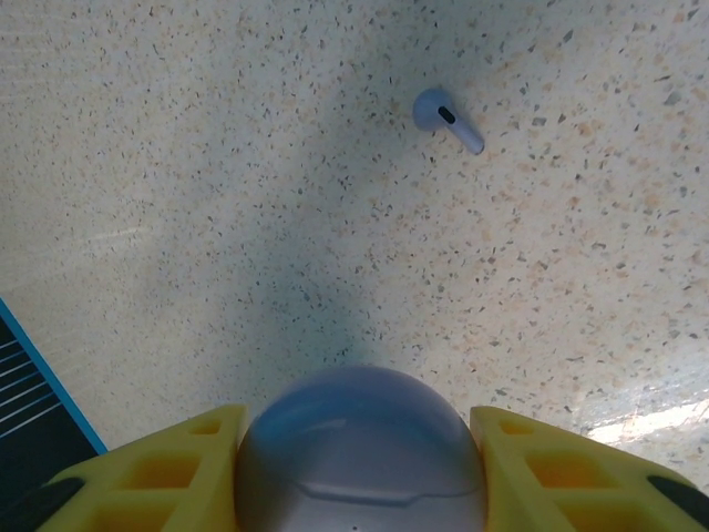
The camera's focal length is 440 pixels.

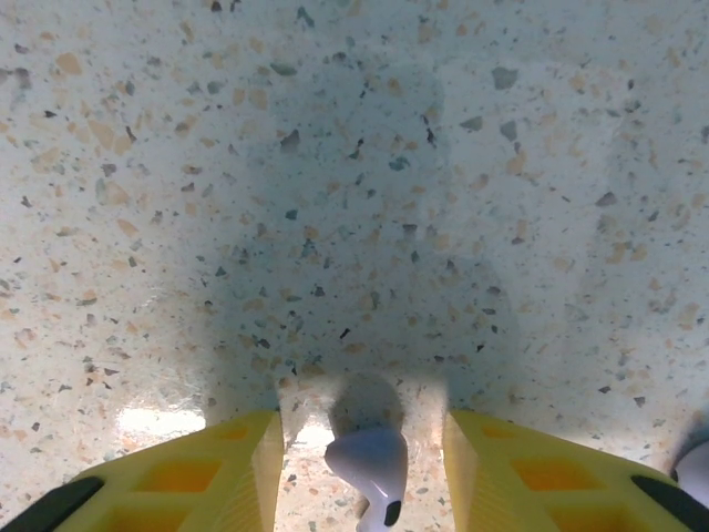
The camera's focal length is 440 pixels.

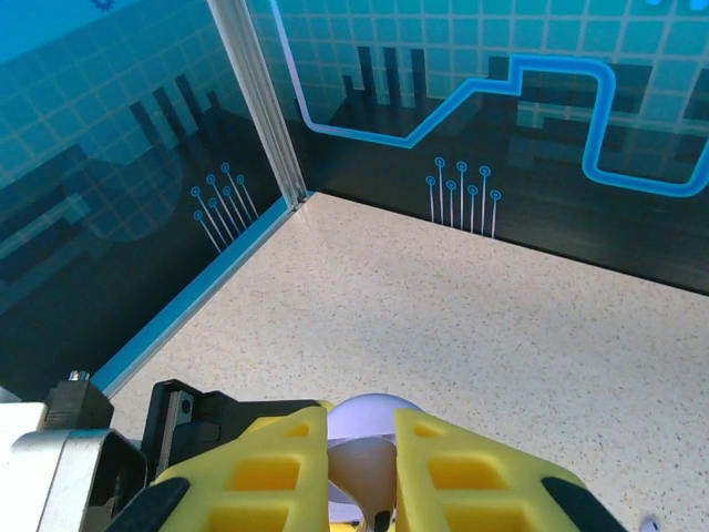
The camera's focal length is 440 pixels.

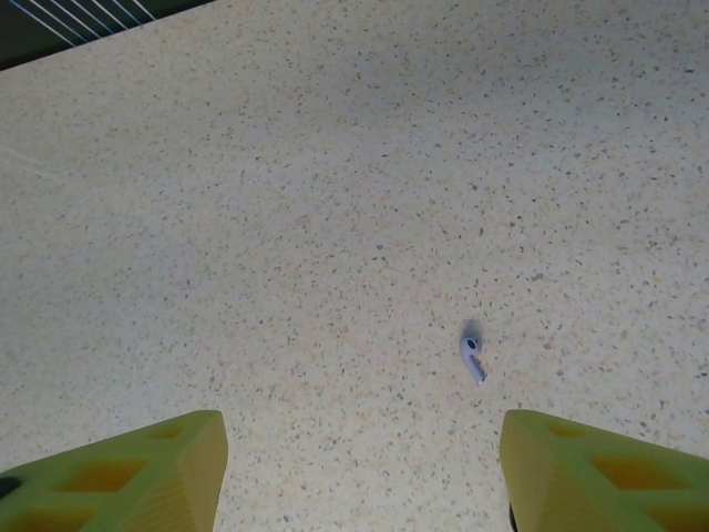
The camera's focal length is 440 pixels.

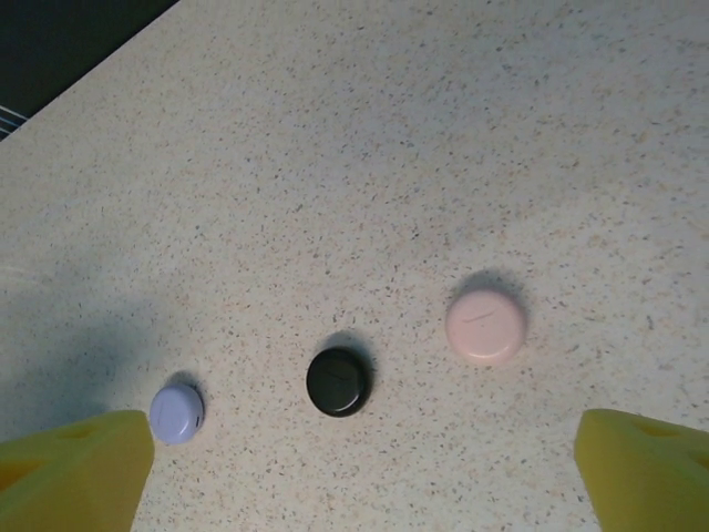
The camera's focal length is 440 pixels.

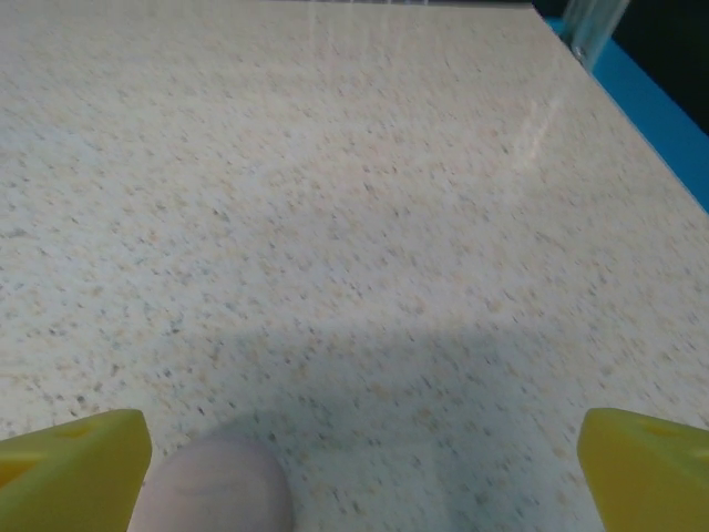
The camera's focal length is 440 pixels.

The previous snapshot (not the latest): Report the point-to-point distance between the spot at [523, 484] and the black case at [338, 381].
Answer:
13.1 cm
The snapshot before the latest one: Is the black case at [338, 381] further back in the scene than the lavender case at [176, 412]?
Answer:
No
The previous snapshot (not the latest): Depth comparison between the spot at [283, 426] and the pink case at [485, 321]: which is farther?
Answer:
The spot at [283, 426]
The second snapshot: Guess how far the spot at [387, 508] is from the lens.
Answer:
8.3 cm
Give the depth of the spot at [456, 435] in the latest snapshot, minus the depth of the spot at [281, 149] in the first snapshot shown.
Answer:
-5.4 cm
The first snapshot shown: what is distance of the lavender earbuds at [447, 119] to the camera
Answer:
16.4 cm
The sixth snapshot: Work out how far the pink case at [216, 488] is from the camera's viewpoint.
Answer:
13.6 cm
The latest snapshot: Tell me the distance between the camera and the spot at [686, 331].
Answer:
21.4 cm
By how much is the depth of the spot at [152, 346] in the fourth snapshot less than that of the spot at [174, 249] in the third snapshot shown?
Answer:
38.0 cm
